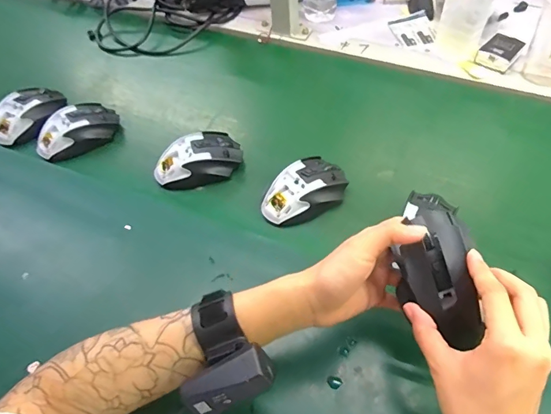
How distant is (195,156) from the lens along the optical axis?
548 mm

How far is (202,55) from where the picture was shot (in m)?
0.75

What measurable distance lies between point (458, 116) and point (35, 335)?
31.37 inches

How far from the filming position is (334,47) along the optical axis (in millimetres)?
736

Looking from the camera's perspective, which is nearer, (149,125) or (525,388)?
(525,388)

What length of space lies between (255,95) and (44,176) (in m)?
0.39

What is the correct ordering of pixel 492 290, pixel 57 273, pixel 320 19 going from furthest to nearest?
pixel 320 19
pixel 57 273
pixel 492 290

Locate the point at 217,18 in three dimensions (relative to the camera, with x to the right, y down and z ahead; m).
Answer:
(-0.107, -0.354, 0.801)

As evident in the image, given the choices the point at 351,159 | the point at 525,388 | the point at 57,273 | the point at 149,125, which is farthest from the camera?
the point at 351,159

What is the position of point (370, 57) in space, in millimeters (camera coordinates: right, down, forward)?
(166, -260, 721)

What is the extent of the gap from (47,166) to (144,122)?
0.15 metres

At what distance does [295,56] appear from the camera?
776mm

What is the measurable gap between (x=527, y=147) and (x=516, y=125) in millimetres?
47

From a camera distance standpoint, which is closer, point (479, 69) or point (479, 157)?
point (479, 69)

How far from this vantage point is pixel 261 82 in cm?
78.3

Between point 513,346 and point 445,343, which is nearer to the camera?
point 513,346

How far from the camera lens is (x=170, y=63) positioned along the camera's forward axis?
73.2cm

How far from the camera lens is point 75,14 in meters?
0.93

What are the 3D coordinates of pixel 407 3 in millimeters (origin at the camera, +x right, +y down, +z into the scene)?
(259, -398, 808)

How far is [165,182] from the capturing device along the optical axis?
55.7 centimetres

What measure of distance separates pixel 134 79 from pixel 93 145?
159 millimetres

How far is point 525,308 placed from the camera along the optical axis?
0.28 meters

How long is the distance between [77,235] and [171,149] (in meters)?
0.16
